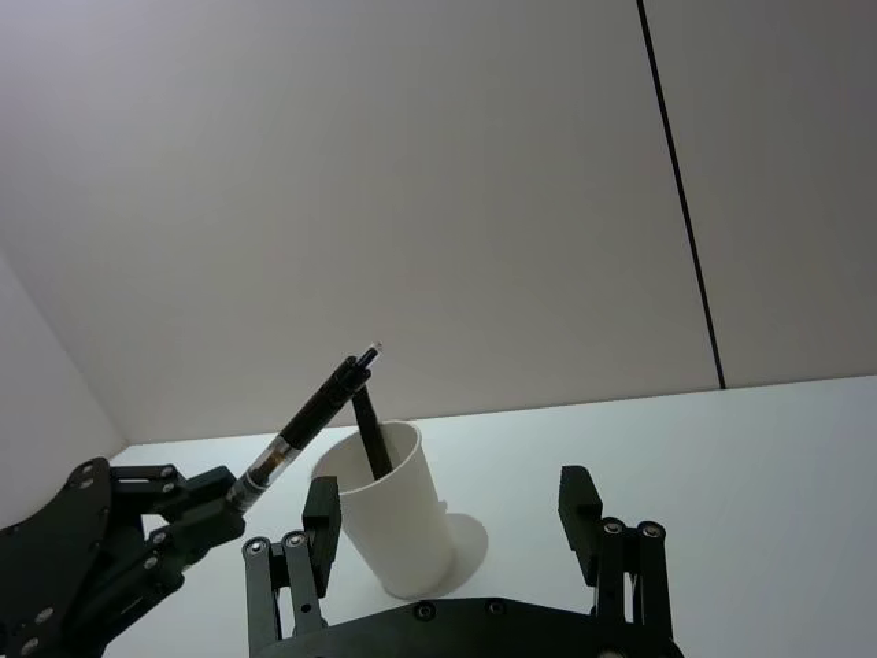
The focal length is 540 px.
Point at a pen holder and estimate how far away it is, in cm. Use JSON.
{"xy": [393, 521], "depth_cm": 37.4}
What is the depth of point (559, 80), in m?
0.437
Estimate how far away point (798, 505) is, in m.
0.363
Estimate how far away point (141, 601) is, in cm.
20.2
